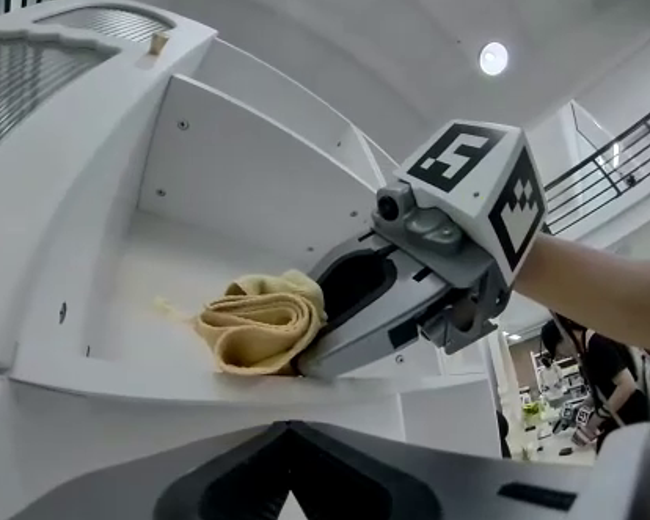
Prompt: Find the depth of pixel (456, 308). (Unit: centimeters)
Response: 15

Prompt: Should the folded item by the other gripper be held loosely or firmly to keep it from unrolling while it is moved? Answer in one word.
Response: Firmly

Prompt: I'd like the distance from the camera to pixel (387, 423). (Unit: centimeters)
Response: 52

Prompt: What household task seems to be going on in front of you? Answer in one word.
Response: Tidying

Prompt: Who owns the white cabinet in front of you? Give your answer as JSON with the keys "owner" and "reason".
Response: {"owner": null, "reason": "The photo doesn't show who owns the cabinet, so I can't tell."}

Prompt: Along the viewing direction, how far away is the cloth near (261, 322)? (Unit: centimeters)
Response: 12

